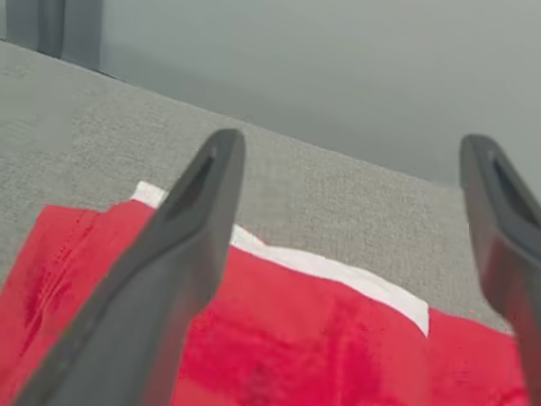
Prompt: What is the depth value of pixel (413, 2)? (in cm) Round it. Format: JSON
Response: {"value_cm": 57}

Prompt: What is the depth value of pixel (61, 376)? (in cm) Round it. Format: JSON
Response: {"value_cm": 7}

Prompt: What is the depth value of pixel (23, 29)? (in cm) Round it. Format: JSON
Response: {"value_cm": 69}

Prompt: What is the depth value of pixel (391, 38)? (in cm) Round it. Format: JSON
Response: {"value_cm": 61}

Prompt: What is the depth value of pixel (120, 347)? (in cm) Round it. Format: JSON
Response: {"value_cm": 7}

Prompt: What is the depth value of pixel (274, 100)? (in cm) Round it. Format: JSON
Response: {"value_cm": 72}

